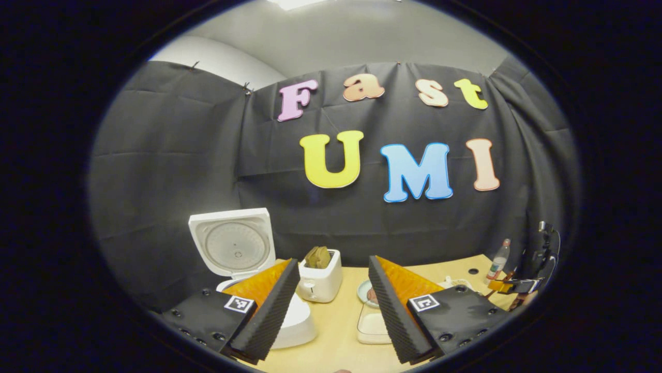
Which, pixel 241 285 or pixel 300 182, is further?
pixel 300 182

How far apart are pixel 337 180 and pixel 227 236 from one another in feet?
2.004

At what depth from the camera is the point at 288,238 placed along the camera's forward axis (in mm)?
964

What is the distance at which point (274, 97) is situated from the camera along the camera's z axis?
1.007 metres

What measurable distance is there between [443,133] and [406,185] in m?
0.384

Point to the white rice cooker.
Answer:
(297, 324)

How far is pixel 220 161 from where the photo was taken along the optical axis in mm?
915

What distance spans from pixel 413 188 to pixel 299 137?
72.7cm

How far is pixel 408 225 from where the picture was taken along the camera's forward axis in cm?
76.3

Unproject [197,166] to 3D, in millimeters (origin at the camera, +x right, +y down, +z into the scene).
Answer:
(-813, -154, 746)

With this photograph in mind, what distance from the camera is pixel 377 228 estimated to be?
816mm

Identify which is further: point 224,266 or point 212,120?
point 212,120

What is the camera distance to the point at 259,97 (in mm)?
1056

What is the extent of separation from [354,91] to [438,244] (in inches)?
43.39

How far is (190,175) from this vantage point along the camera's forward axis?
699 millimetres

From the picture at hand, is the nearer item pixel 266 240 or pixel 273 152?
pixel 266 240

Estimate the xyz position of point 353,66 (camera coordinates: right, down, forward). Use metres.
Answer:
(0.146, -0.943, 0.816)

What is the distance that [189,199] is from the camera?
68.8 cm
